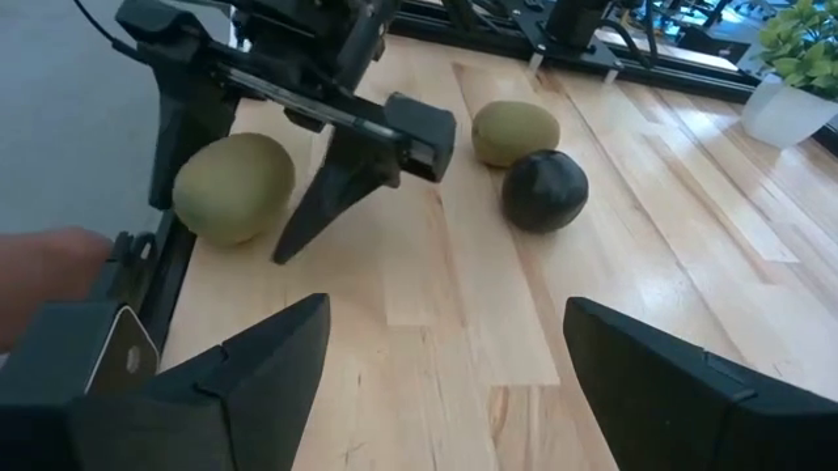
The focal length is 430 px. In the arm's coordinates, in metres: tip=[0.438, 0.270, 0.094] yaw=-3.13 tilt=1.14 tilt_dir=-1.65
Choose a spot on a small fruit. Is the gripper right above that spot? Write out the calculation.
Small fruit: pixel (233, 181)
Going straight down, the gripper lands at: (391, 448)
Gap right in the picture ≈ -0.091 m
Gap up in the picture ≈ 0.101 m
Picture right, in the arm's axes = (cos(yaw), sin(yaw)) = (cos(-3.13), sin(-3.13)) = (-1.000, -0.012)
Picture up, in the arm's axes = (-sin(yaw), cos(yaw)) = (0.012, -1.000)
Move = gap right × picture right + gap up × picture up = -0.091 × (-1.000, -0.012) + 0.101 × (0.012, -1.000) = (0.092, -0.100) m
Goal = tip + move = (0.438, 0.270) + (0.092, -0.100) = (0.530, 0.170) m
Distance to move = √(0.092² + (-0.100)²) = 0.136 m
Lined up (within 0.02 m)? 0.136 ≥ 0.02, so no
